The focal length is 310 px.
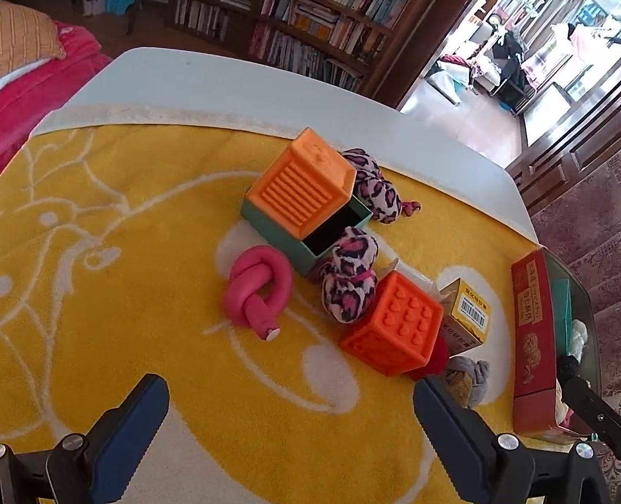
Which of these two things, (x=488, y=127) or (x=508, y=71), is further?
(x=508, y=71)

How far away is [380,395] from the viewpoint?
0.220 m

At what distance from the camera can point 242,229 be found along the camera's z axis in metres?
0.256

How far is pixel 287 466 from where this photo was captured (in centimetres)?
17.0

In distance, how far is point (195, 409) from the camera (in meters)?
0.171

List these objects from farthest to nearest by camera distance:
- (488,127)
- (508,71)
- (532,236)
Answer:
(508,71) → (488,127) → (532,236)

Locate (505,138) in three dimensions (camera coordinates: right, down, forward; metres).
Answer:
(2.163, -1.319, 2.779)

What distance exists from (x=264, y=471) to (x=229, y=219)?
19.9 centimetres

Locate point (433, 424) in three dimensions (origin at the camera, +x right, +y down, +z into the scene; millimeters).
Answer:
(43, 57, 87)

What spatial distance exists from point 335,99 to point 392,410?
1.414 ft

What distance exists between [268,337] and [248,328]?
0.038 meters

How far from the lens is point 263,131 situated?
32.6 cm

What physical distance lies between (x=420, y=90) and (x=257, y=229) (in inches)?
110.49

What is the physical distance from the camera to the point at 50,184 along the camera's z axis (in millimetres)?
210

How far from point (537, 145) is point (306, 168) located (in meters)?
1.703

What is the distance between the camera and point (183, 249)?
228mm

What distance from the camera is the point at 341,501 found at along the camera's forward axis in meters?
0.166

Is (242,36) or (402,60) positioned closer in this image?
(402,60)

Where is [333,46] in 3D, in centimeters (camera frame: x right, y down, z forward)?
(14.0, -110.7, 138.9)

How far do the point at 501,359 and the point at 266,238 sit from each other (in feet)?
0.943

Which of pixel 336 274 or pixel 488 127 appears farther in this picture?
pixel 488 127

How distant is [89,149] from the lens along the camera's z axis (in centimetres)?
24.2

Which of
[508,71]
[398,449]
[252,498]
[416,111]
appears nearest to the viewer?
[252,498]
